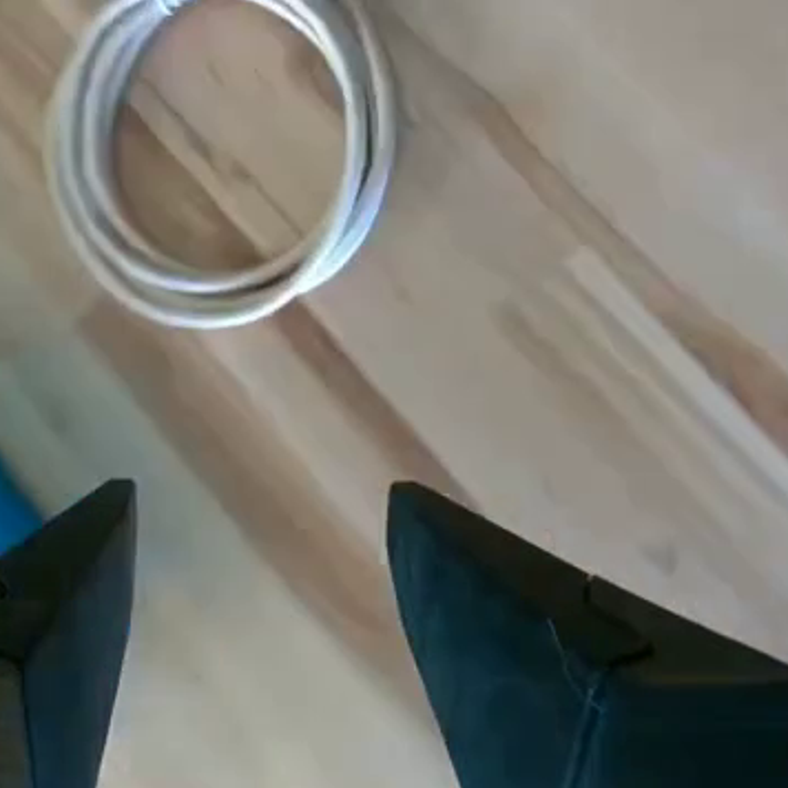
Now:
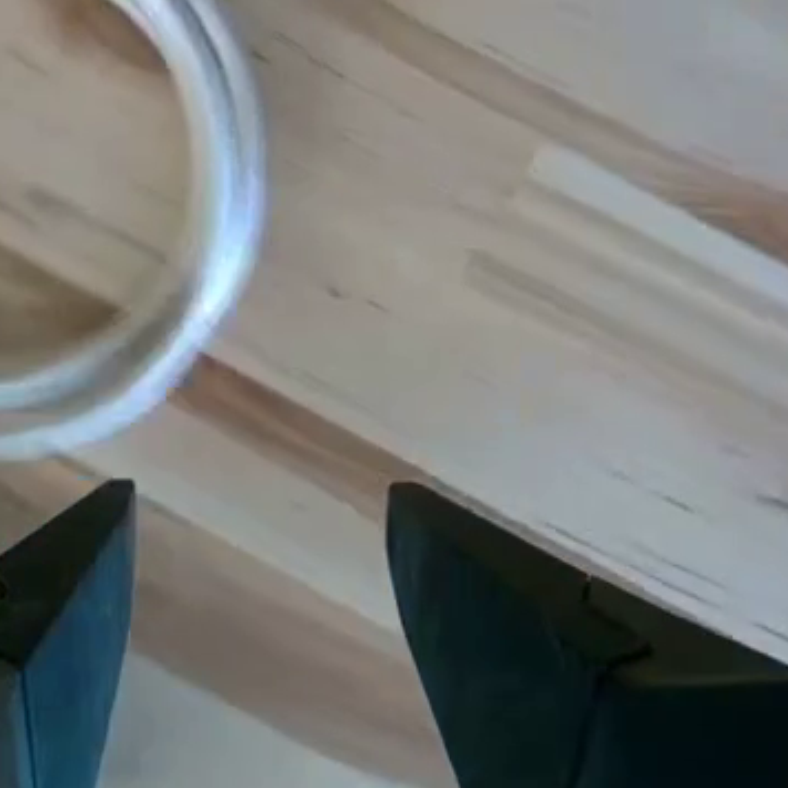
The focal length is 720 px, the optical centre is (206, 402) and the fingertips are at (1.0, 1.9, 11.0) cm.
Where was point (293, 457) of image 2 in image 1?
[339, 394]
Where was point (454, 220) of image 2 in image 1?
[501, 279]
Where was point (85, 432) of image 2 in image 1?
[211, 322]
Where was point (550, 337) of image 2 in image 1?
[540, 382]
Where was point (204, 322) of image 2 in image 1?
[310, 284]
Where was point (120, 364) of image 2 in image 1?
[249, 290]
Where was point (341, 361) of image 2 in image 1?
[391, 343]
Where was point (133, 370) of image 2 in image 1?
[255, 296]
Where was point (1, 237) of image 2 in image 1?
[207, 187]
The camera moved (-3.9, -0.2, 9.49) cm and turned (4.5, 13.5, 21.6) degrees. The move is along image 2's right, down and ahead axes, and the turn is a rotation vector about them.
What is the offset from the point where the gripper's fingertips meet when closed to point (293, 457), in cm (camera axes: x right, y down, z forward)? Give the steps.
Same point in image 1: (339, 394)
Lens distortion: small
With the camera's turn undone = (339, 394) rotated by (-4.5, -13.5, -21.6) degrees = (170, 433)
Shift in x = 170 - 293 = -123 px
Pixels from centre = 170 - 206 = -36 px
Depth = (focal length * move right - pixels from centre * move ahead) / shift = (720 * (-3.9) - (-36) * 9.49) / (-123) = (-2808 - (-341.64)) / (-123) = -2466.36 / (-123) = 20.1 cm
Right of the camera = (x - centre x) * depth / focal length = (293 - 206) * 20.1 / 720 = 2.4 cm
Down from the camera = (y - centre y) * depth / focal length = (457 - 402) * 20.1 / 720 = 1.5 cm
Offset = (right, down, depth) - fingertips = (2.4, 1.5, 20.1) - (1.0, 1.9, 11.0) = (1.4, -0.4, 9.1) cm
Is that point where the fingertips would close? no
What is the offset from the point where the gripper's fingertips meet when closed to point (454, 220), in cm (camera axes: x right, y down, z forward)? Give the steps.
Same point in image 1: (501, 279)
Lens distortion: small
With the camera's turn undone = (501, 279) rotated by (-4.5, -13.5, -21.6) degrees = (268, 278)
Shift in x = 268 - 454 = -186 px
Pixels from centre = 268 - 206 = 62 px
Depth = (focal length * move right - pixels from centre * move ahead) / shift = (720 * (-3.9) - 62 * 9.49) / (-186) = (-2808 - 588.38) / (-186) = -3396.38 / (-186) = 18.3 cm
Right of the camera = (x - centre x) * depth / focal length = (454 - 206) * 18.3 / 720 = 6.3 cm
Down from the camera = (y - centre y) * depth / focal length = (220 - 402) * 18.3 / 720 = -4.6 cm
Offset = (right, down, depth) - fingertips = (6.3, -4.6, 18.3) - (1.0, 1.9, 11.0) = (5.3, -6.5, 7.3) cm
Is that point where the fingertips would close? no
